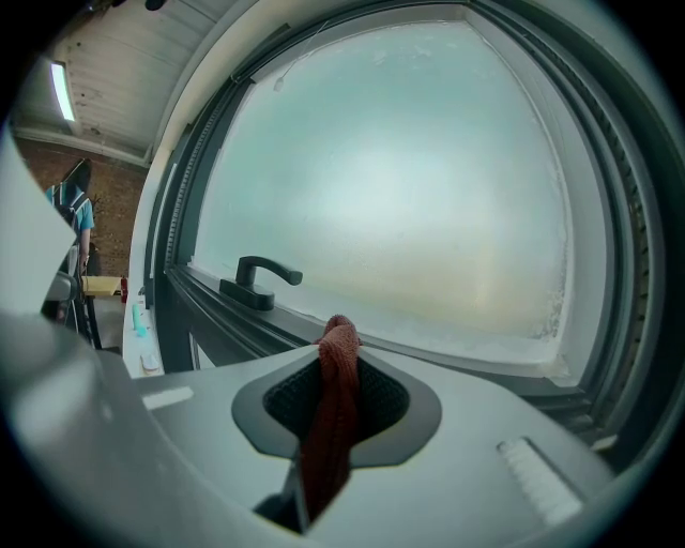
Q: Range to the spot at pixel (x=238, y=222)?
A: 27.8 cm
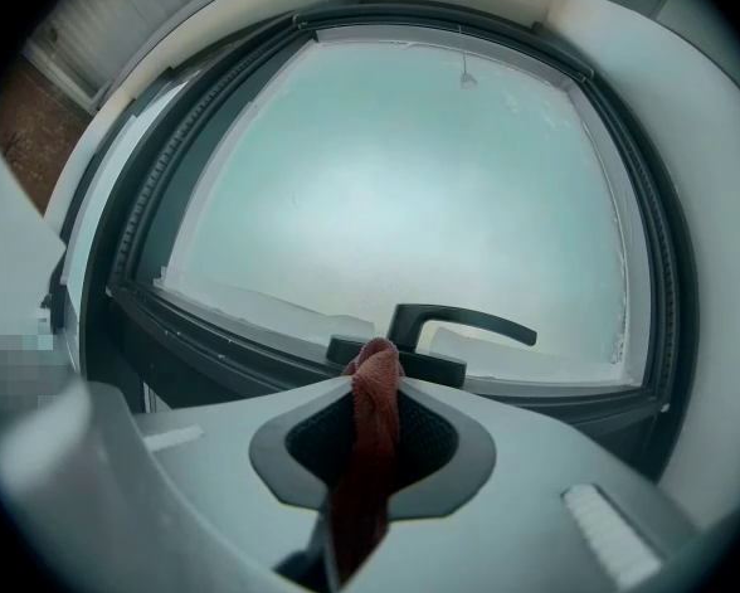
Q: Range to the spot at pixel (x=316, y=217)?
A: 20.8 cm
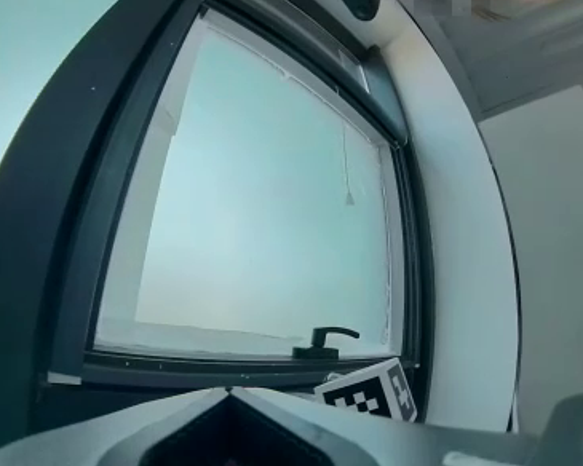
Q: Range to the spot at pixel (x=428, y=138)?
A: 92.7 cm
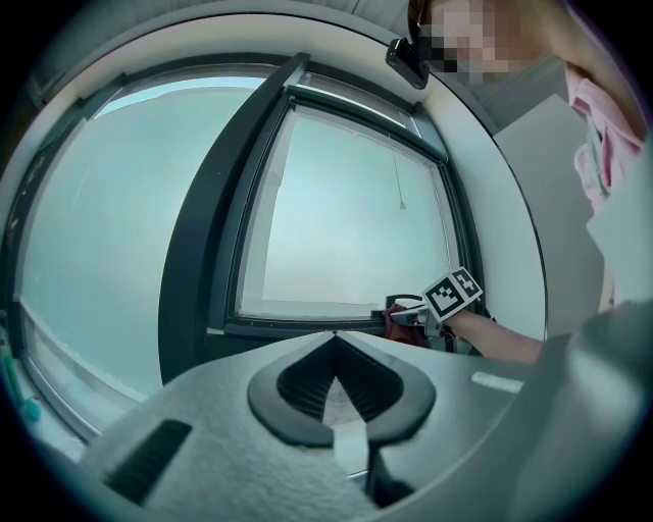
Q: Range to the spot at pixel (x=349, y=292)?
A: 40.7 cm
